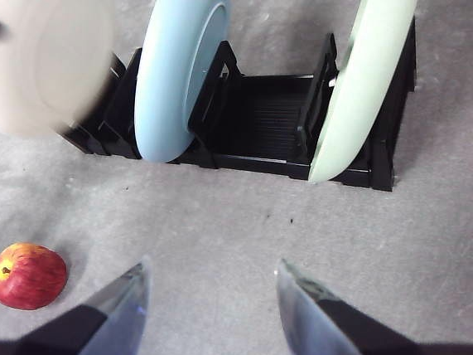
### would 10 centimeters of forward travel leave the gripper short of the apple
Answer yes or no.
Yes.

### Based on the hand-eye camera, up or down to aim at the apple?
Down.

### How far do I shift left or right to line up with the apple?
Left by 19.2 centimeters.

